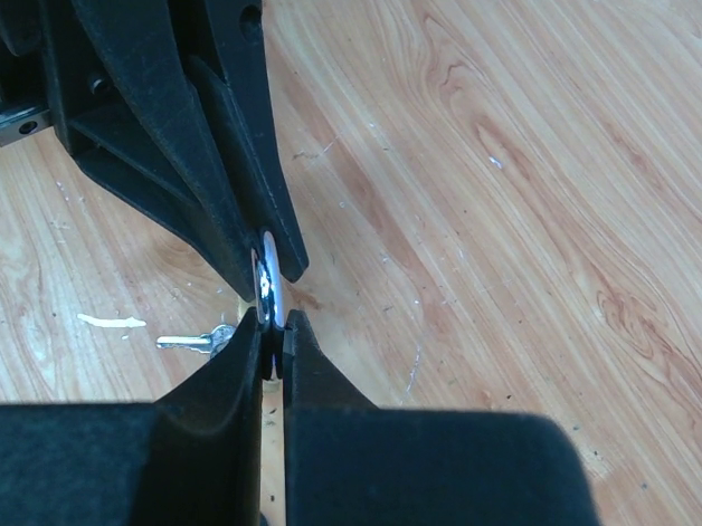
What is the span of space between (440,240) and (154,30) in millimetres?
211

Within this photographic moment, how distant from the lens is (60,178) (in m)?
0.25

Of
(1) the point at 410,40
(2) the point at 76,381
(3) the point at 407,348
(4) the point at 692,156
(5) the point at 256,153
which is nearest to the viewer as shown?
(5) the point at 256,153

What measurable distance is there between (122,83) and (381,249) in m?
0.19

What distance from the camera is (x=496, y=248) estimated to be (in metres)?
0.29

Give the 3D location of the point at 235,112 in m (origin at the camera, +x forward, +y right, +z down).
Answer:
(0.132, -0.033, -0.042)

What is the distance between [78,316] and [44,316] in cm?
1.7

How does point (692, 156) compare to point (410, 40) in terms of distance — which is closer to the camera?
point (410, 40)

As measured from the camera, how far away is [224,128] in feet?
0.44

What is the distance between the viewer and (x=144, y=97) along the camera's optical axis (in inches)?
4.35

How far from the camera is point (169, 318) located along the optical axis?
0.24 meters

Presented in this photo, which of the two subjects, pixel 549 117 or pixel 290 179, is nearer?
pixel 290 179

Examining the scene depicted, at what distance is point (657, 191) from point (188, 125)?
31.6 cm

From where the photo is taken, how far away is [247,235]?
15.2cm

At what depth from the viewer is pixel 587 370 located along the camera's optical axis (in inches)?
11.26

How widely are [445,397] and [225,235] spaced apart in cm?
16.8

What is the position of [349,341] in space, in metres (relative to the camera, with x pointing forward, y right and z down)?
(0.260, -0.002, 0.042)

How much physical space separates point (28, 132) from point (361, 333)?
7.08 inches

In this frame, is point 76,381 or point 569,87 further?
point 569,87

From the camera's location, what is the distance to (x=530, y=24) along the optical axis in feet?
1.13

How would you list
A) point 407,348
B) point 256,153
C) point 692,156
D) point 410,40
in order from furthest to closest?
point 692,156 → point 410,40 → point 407,348 → point 256,153

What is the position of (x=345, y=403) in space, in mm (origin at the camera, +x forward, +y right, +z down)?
(77, -1, 23)

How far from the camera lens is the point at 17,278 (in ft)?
0.75
